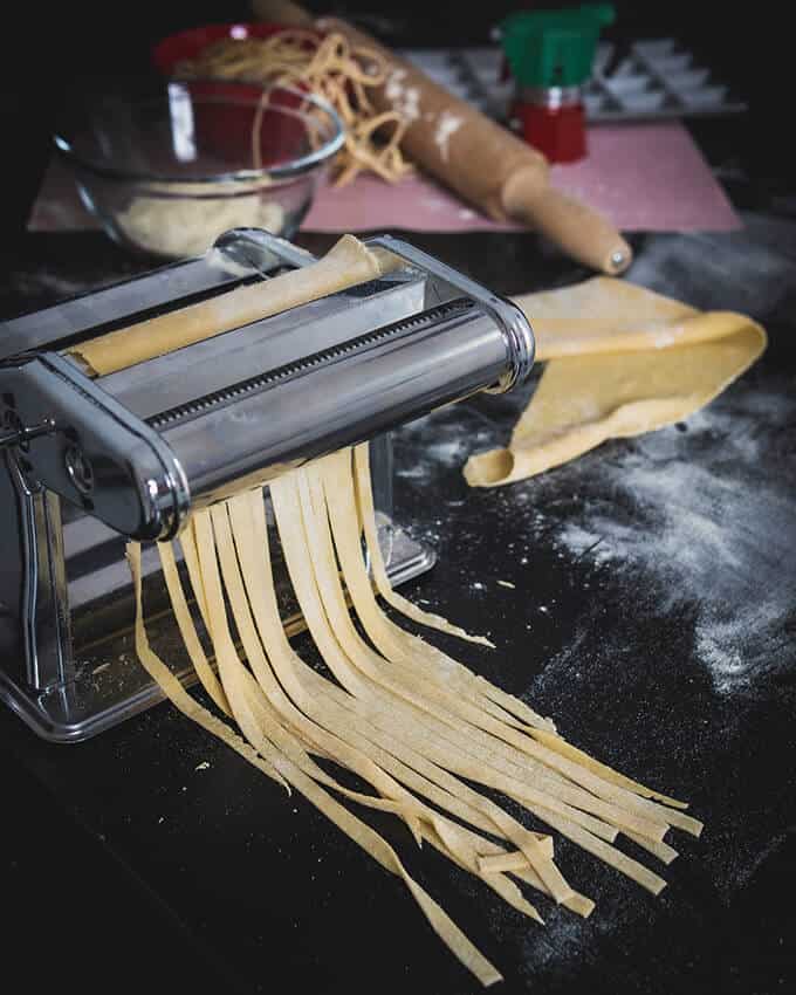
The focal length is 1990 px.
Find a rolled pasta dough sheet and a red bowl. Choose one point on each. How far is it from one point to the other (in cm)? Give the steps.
Rolled pasta dough sheet: pixel (615, 372), depth ≈ 126.7 cm
Red bowl: pixel (228, 117), depth ≈ 143.0 cm
Difference across the image ≈ 32.5 cm
Depth difference = 143.0 - 126.7 = 16.3 cm
Distance = √(difference across the image² + depth difference²) = √(32.5² + 16.3²) = 36.4 cm
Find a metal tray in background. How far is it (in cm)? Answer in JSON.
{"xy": [608, 89], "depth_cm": 160.5}
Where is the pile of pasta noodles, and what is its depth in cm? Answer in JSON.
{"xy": [385, 704], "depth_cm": 101.2}
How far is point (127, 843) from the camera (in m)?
0.96
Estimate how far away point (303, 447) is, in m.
0.94
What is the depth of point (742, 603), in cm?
108.5
